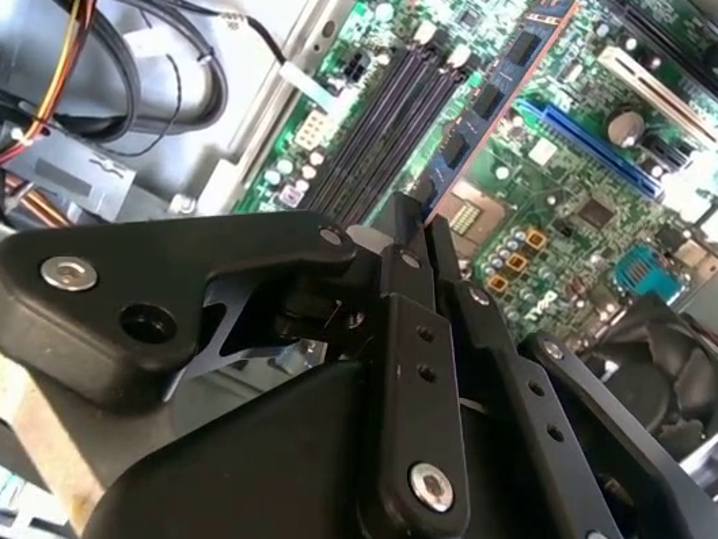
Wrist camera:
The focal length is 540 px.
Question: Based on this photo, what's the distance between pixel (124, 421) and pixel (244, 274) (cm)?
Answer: 3.1

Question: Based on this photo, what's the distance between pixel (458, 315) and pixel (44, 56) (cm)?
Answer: 28.6

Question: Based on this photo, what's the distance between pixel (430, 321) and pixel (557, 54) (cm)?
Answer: 23.9

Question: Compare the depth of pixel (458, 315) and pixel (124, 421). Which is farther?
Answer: pixel (458, 315)

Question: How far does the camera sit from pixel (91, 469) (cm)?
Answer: 6.2

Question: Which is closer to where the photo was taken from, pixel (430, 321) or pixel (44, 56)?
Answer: pixel (430, 321)

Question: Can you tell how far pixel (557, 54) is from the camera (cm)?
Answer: 27.9

